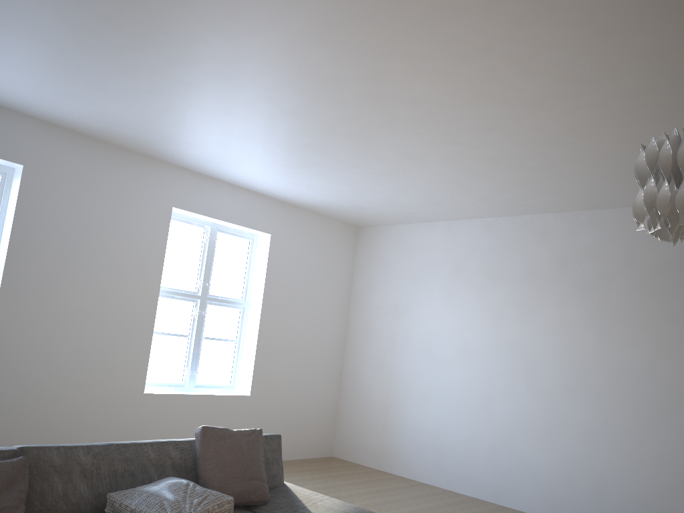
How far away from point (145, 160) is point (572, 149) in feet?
11.7

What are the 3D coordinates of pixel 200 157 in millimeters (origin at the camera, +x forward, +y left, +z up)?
(5196, 1245, 946)

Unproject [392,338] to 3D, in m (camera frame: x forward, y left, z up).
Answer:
(6.74, -0.57, -0.83)

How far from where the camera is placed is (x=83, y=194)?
4907mm

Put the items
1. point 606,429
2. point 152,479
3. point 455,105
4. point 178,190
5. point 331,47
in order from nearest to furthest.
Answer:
point 152,479 → point 331,47 → point 455,105 → point 606,429 → point 178,190

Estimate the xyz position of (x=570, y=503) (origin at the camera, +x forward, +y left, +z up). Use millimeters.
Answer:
(5126, -1974, -2061)

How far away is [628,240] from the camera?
17.0 ft

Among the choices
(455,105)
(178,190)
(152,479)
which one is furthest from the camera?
(178,190)

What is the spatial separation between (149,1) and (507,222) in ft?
13.8

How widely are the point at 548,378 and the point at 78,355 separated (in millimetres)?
4116

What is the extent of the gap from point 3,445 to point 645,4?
4.92 m

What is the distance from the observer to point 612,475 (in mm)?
4941

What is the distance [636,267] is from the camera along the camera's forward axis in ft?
16.7

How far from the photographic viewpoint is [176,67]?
345 cm

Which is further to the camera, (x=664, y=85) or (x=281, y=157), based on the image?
(x=281, y=157)

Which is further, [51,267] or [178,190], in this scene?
[178,190]

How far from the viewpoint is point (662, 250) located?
16.3ft

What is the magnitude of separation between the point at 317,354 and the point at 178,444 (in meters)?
3.91

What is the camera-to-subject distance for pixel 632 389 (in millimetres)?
4951

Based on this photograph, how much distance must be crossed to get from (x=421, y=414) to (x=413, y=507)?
4.38 feet

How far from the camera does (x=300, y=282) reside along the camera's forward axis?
668 cm

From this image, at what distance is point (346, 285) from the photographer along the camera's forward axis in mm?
7234

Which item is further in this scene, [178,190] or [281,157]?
[178,190]
